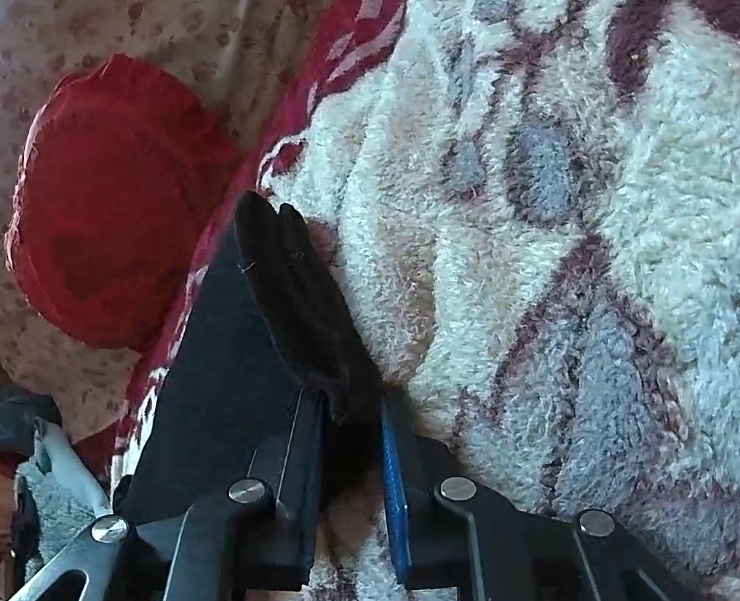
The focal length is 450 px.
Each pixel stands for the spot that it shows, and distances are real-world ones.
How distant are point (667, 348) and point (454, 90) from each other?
0.308 ft

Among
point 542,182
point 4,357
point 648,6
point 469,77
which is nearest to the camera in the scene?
point 648,6

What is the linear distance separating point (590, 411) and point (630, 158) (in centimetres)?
4.9

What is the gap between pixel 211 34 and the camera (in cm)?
39.4

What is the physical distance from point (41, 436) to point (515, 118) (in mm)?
1044

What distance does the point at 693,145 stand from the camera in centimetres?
5.8

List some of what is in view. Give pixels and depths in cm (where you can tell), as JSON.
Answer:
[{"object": "fluffy blanket", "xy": [669, 212], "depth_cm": 6.4}, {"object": "pants", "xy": [225, 381]}]

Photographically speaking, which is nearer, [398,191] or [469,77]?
[469,77]

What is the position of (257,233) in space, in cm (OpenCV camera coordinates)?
(-3.8, -2.3, 14.9)

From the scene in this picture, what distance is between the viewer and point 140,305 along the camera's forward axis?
0.509 m

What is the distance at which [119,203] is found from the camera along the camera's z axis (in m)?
0.424

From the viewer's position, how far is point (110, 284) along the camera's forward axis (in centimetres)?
48.4

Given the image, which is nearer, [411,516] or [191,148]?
[411,516]

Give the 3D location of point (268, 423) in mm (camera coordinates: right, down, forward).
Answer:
(-34, 42, 144)

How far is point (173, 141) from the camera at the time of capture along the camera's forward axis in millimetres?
413

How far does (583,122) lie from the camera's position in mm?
80

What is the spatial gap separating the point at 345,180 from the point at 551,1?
0.100m

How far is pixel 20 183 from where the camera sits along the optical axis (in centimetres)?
41.9
